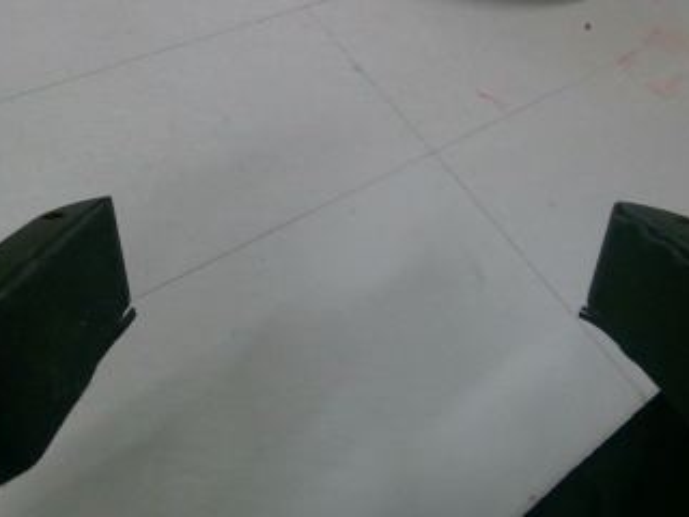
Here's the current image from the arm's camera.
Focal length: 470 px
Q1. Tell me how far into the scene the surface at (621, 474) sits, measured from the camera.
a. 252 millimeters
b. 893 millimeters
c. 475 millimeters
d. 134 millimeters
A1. d.

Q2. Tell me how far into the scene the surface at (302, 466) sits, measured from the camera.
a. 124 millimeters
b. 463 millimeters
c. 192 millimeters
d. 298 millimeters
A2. a.

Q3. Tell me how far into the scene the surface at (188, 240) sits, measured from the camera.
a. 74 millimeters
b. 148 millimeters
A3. b.

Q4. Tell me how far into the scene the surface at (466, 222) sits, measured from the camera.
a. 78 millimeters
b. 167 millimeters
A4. b.

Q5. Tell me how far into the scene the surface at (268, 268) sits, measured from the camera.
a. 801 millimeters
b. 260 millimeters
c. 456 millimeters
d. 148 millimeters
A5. d.

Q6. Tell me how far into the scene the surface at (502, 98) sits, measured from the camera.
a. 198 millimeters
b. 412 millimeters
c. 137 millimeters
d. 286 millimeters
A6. a.

